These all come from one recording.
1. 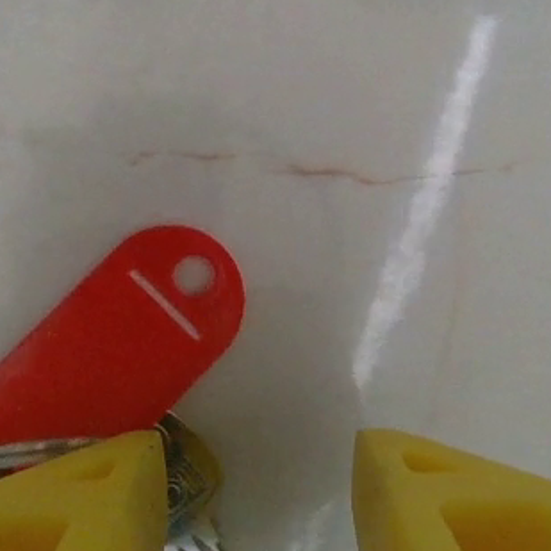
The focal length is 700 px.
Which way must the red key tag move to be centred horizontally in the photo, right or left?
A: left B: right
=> B
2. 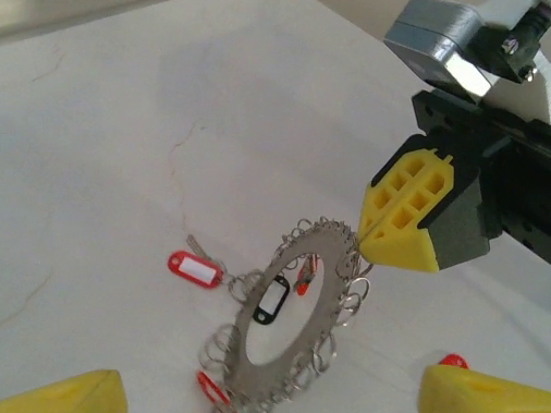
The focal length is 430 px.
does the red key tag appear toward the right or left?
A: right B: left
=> B
